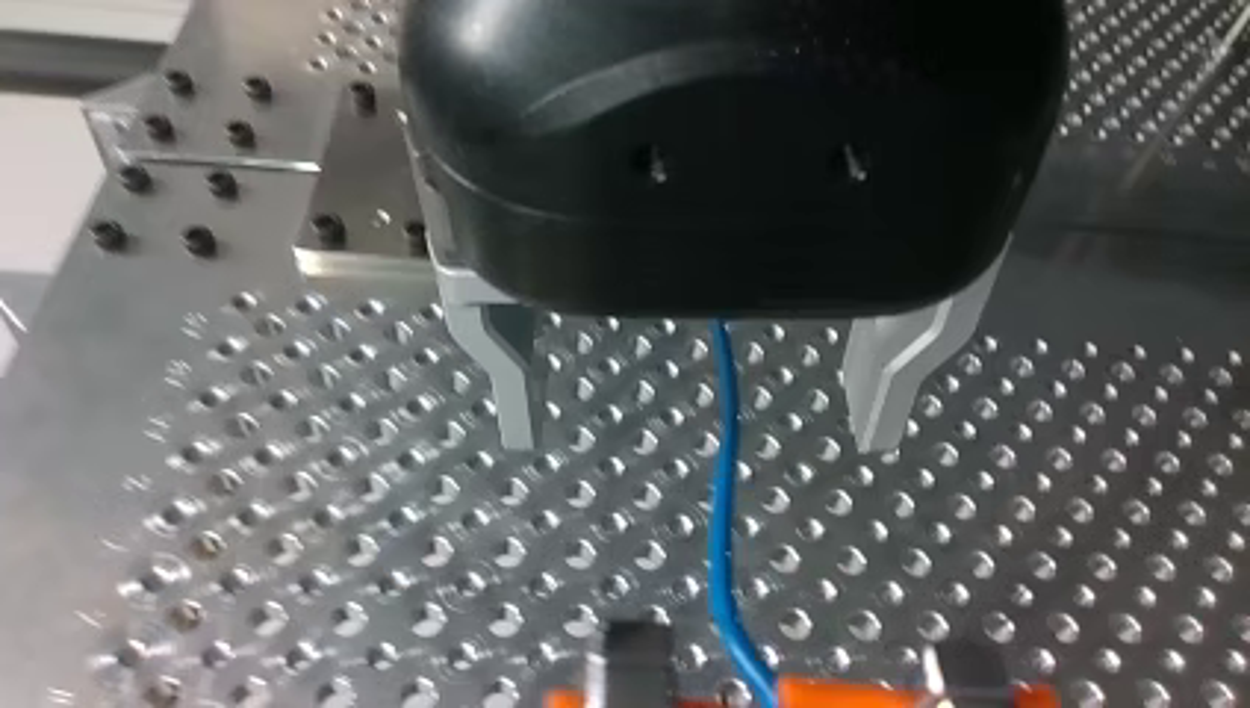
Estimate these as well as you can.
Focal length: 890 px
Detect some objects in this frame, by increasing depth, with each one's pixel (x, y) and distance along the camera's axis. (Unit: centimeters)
- black screw: [110, 237]; 30.2 cm
- black screw: [198, 240]; 30.5 cm
- black screw: [328, 228]; 30.9 cm
- black screw: [134, 178]; 32.0 cm
- black screw: [414, 231]; 32.0 cm
- black screw: [222, 184]; 32.4 cm
- metal plate: [367, 184]; 33.4 cm
- black screw: [157, 128]; 33.8 cm
- black screw: [240, 131]; 34.8 cm
- black screw: [178, 84]; 35.6 cm
- black screw: [361, 92]; 36.0 cm
- black screw: [260, 89]; 36.2 cm
- metal plate: [243, 84]; 36.4 cm
- metal plate: [1133, 66]; 47.6 cm

